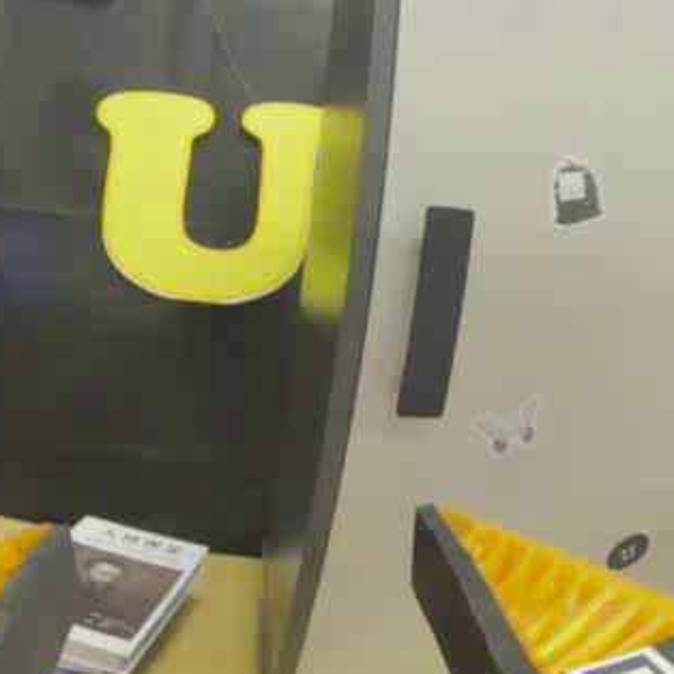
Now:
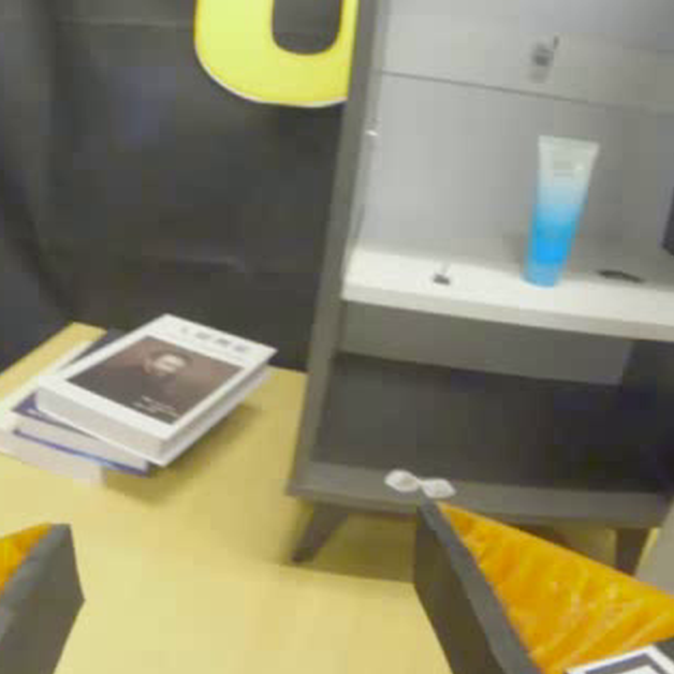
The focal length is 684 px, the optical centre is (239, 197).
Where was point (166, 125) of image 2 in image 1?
[70, 321]
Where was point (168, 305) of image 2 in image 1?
[87, 506]
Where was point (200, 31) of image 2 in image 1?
[108, 220]
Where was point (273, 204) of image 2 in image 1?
[189, 404]
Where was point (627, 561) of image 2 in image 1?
out of view
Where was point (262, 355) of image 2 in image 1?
[198, 553]
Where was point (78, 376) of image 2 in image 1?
hidden
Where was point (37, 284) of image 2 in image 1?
out of view
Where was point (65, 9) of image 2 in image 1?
out of view
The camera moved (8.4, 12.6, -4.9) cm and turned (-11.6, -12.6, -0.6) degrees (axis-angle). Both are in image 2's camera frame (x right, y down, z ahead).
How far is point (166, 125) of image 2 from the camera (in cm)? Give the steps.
Same point in image 1: (70, 321)
Lens distortion: too large to triangulate
Estimated depth ≈ 103.8 cm
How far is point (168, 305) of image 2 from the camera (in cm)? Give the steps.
Same point in image 1: (87, 506)
Lens distortion: too large to triangulate
Estimated depth ≈ 109.6 cm
